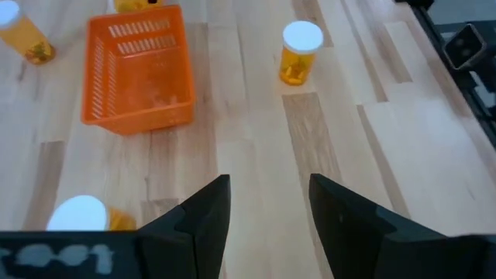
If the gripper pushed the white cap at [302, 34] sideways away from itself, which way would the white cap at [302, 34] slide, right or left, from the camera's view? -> right
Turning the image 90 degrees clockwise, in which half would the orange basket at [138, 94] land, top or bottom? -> top
